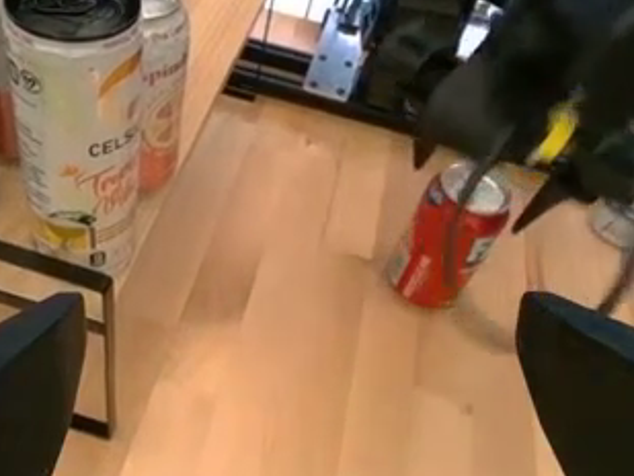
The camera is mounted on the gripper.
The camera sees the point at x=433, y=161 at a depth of 71.4 centimetres.
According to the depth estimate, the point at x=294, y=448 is 47.5 centimetres from the camera.
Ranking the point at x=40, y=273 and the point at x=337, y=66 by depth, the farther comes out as the point at x=337, y=66.
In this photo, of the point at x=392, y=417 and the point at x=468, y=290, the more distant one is the point at x=468, y=290.
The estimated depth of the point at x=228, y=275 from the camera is 55.6 centimetres.
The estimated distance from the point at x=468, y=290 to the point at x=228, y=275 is 21.2 centimetres.
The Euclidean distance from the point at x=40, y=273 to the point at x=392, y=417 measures 28.6 centimetres.
